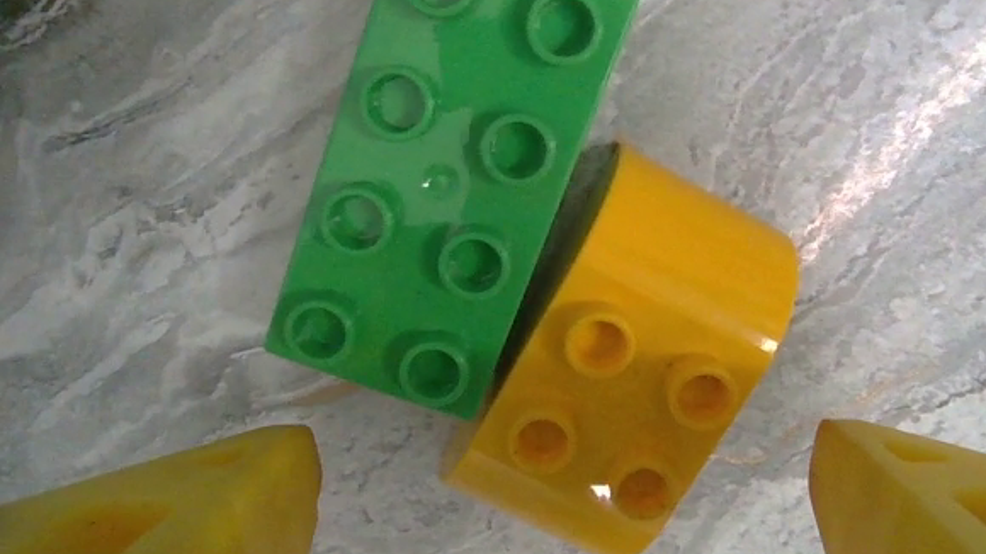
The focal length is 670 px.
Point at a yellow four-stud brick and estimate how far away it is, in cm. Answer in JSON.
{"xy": [629, 390], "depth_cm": 9.3}
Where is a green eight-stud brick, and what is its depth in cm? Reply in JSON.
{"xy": [453, 158], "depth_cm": 8.7}
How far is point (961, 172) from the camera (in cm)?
10.7
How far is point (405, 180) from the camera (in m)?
0.087
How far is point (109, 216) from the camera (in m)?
0.108
